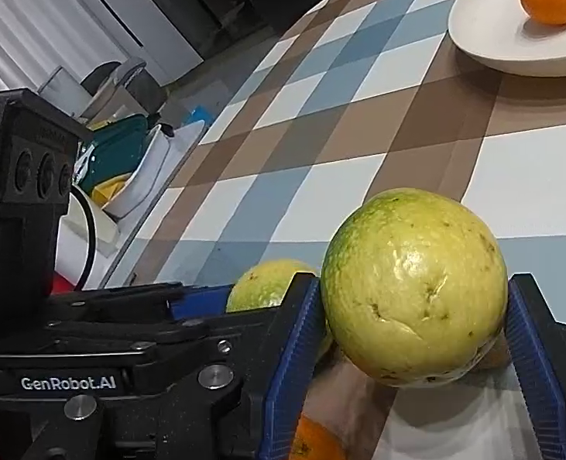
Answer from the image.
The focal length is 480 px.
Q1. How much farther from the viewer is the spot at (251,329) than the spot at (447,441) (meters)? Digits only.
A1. 0.025

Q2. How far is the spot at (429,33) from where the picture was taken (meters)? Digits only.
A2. 0.338

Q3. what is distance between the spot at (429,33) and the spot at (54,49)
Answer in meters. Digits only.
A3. 3.423

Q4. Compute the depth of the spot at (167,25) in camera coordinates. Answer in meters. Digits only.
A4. 2.957

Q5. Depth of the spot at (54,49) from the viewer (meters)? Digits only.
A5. 3.014

